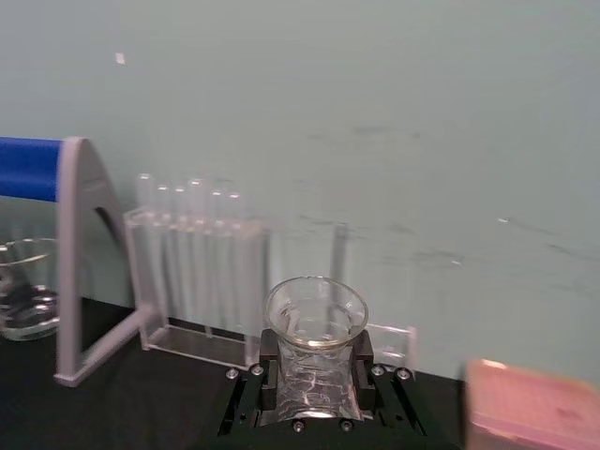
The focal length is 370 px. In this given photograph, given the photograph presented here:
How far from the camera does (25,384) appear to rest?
1.361ft

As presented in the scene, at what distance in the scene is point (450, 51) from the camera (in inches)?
13.02

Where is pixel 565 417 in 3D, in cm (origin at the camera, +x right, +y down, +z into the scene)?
(23.6, 17.0, 32.3)

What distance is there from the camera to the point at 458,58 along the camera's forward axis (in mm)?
330

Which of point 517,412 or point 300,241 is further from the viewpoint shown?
point 300,241

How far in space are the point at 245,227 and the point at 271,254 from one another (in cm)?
7.0

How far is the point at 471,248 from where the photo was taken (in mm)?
380

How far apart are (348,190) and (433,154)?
0.094 meters

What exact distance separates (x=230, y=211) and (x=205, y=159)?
0.285 feet

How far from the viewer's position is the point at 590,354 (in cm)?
37.8

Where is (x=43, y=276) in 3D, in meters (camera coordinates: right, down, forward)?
(-0.334, 0.067, 0.481)

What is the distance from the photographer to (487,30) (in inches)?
12.50

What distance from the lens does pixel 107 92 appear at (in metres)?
0.462

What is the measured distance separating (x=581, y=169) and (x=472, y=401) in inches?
9.24

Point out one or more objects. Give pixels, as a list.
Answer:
- flask (315, 340)

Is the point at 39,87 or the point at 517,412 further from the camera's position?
the point at 39,87

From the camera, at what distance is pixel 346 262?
43.1cm
